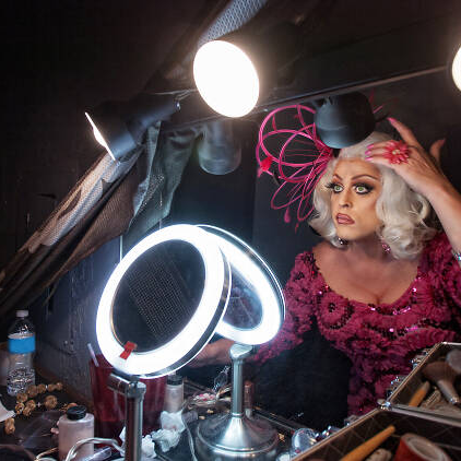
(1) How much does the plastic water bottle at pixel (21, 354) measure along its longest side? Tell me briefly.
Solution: I make the plastic water bottle at pixel (21, 354) about 0.195 metres.
